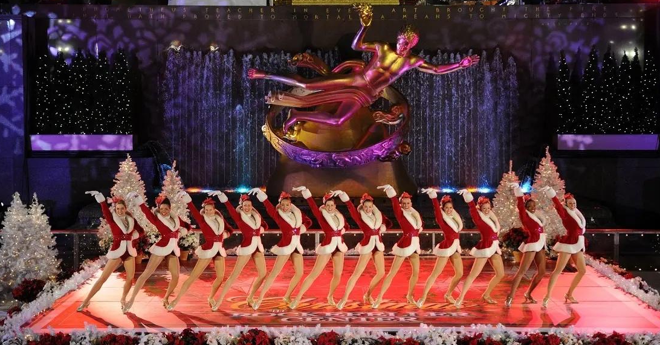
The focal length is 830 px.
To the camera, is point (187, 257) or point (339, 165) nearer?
point (187, 257)

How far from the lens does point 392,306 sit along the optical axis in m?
10.4

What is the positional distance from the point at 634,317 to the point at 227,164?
11258 mm

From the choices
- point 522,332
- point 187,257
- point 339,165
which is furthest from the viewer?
point 339,165

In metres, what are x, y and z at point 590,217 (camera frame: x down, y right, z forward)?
(0.88, 5.05, 16.05)

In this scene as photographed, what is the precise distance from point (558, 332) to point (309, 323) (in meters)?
2.77

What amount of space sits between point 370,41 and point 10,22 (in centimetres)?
774

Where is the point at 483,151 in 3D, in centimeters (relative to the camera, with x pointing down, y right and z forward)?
(-48, 350, 1892)

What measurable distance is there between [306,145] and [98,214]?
422cm

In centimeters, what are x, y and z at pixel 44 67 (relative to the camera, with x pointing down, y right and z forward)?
(-227, -616, 1797)

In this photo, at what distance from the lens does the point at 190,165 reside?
19.1 metres

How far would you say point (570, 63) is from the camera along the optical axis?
60.5 ft

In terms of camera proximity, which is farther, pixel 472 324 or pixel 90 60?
pixel 90 60

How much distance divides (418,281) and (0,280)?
588 cm

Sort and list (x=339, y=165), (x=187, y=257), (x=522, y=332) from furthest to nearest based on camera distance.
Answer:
(x=339, y=165), (x=187, y=257), (x=522, y=332)

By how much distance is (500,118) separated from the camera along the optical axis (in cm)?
1885

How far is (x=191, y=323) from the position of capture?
9.60 meters

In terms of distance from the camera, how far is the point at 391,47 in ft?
57.7

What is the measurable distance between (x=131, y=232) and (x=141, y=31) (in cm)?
951

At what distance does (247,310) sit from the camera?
33.6ft

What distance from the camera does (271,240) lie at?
1224 cm

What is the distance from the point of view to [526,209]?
413 inches

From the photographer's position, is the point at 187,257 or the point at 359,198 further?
the point at 359,198
